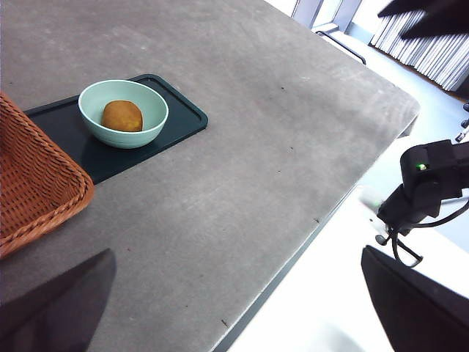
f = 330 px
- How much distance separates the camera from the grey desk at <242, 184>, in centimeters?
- 52.5cm
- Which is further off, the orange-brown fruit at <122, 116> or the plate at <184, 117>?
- the plate
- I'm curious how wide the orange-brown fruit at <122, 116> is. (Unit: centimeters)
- 5.4cm
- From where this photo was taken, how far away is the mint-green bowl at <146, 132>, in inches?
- 18.3in
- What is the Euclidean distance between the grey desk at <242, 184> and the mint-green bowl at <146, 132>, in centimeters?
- 16.4cm
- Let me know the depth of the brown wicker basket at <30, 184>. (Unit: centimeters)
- 40.9cm
